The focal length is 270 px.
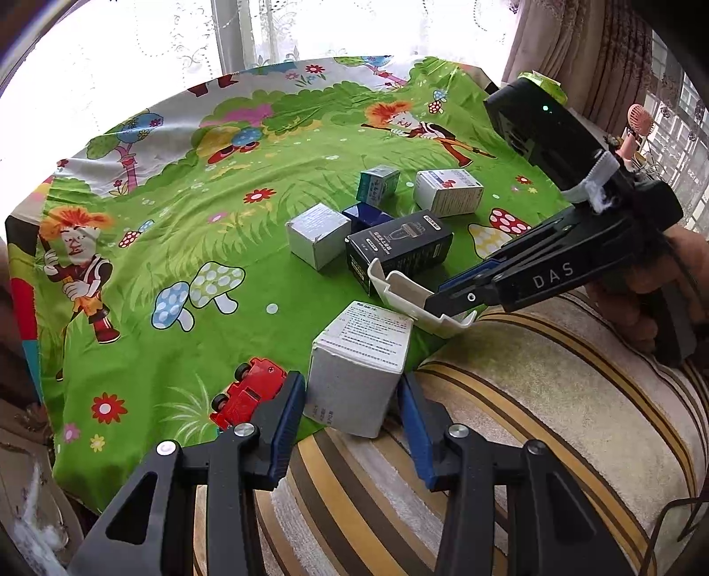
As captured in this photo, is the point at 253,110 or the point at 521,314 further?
the point at 253,110

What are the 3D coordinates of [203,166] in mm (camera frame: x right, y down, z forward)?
(-244, -233, 365)

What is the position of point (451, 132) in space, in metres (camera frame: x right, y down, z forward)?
(0.197, -0.337, 0.426)

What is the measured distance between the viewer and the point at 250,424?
0.076 m

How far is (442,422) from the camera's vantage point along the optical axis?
0.265 feet

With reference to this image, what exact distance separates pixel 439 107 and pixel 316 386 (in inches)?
22.62

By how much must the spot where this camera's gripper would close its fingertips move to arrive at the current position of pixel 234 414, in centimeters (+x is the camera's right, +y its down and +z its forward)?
(-7.0, 3.1, 1.6)

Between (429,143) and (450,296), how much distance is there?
0.368 m

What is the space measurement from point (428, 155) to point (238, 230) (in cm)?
30.2

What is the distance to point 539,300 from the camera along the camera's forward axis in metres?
0.100

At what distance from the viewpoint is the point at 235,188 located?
322 millimetres

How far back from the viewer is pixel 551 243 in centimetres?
9.9

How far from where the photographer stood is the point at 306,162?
1.152ft

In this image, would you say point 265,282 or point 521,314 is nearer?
point 521,314

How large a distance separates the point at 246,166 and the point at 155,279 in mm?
228

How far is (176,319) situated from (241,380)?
10.6cm

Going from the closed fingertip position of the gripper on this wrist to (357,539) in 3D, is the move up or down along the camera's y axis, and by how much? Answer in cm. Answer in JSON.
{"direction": "down", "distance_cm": 5.6}

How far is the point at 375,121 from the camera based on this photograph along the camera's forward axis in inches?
17.14

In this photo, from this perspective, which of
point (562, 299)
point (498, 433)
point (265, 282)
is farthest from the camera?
point (265, 282)

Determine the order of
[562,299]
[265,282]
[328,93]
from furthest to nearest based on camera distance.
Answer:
1. [328,93]
2. [265,282]
3. [562,299]

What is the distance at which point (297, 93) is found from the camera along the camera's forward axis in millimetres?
434

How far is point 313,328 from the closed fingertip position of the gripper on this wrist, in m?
0.087

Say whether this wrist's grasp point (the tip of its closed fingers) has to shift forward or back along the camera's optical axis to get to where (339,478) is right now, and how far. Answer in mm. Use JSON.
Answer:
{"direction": "back", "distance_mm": 26}

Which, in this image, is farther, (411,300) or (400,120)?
(400,120)

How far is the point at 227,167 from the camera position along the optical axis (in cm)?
36.2

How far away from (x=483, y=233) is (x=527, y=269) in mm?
199

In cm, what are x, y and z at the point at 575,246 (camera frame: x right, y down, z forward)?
(9.2, -2.5, 8.1)
